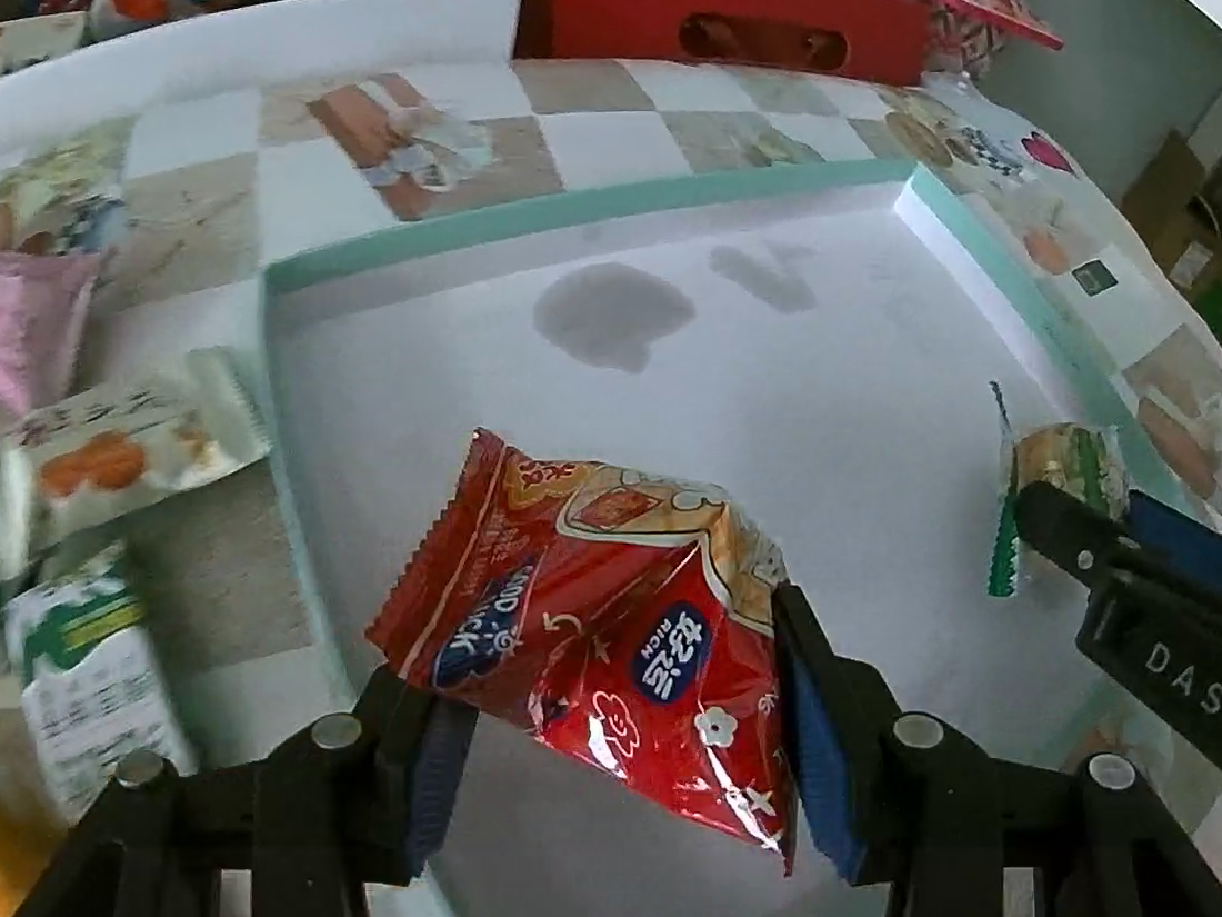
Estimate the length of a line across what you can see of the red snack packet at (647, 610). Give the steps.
True size ~ 4.5 cm
Opposite edges: (574, 757), (710, 486)
Size in the image = sqrt((710 - 574)**2 + (757 - 486)**2) = 303 px
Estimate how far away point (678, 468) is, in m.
0.209
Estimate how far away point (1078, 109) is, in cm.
98.8
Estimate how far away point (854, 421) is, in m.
0.234
